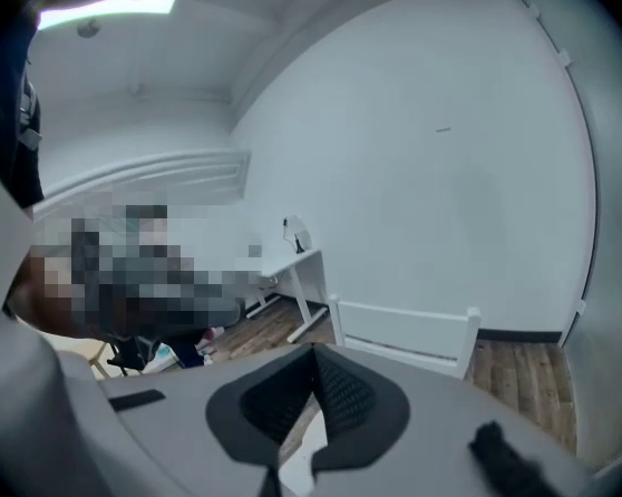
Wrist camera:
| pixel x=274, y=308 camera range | 2336 millimeters |
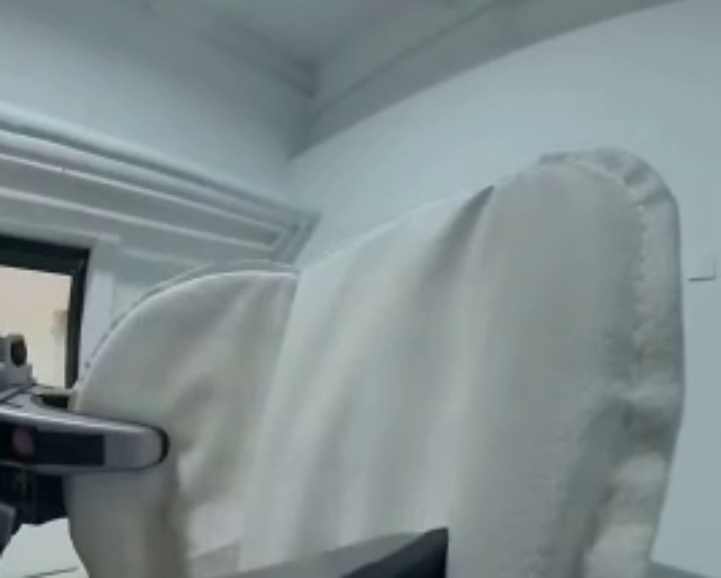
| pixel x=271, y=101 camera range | 2911 millimeters |
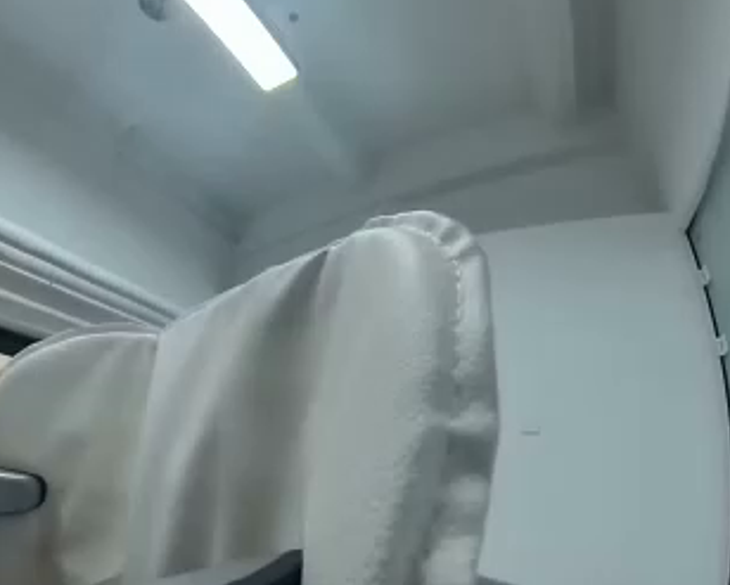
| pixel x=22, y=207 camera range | 1674 millimeters |
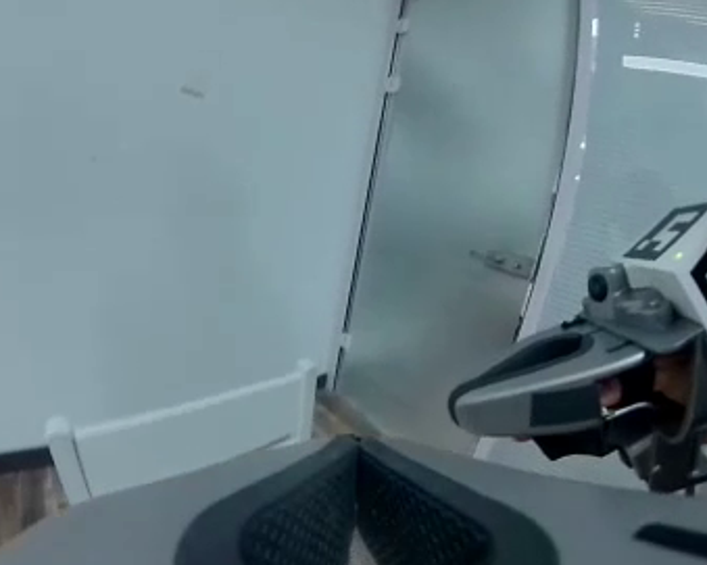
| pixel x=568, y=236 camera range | 1021 millimeters |
